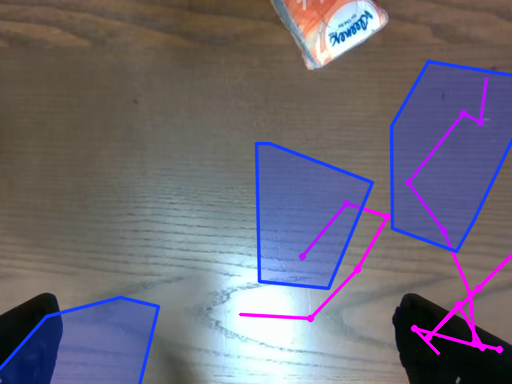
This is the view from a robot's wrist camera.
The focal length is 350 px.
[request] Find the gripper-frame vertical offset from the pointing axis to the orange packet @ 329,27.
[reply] Up 70 mm.
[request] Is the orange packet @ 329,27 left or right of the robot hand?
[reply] Right.
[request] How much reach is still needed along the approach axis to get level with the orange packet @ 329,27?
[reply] 161 mm.
